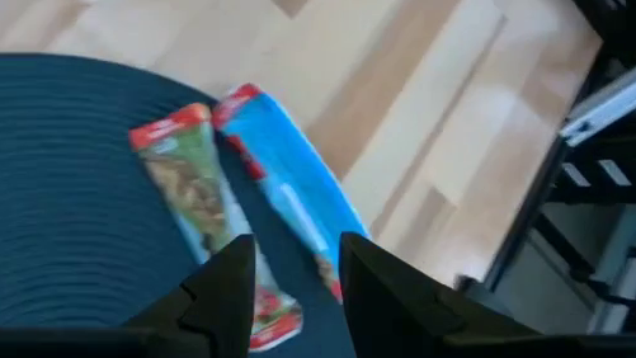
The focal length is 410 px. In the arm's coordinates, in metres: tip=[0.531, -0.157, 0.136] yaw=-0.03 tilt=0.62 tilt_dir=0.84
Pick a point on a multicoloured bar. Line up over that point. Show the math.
Multicoloured bar: at (199, 191)
Spot straight below the gripper: (191, 240)
Offset right in the picture ≈ 0.002 m
Offset up in the picture ≈ 0.025 m
Picture right, in the arm's axes = (cos(yaw), sin(yaw)) = (cos(-0.03), sin(-0.03)) = (1.000, -0.030)
Picture up, in the arm's axes = (-sin(yaw), cos(yaw)) = (0.030, 1.000)
Move = offset right · picture right + offset up · picture up = 0.002 · (1.000, -0.030) + 0.025 · (0.030, 1.000) = (0.003, 0.025) m
Goal = tip + move = (0.531, -0.157) + (0.003, 0.025) = (0.534, -0.132) m
Length of the move = √(0.003² + 0.025²) = 0.025 m
Lined up before moving (within 0.02 m)? 0.025 ≥ 0.02, so no
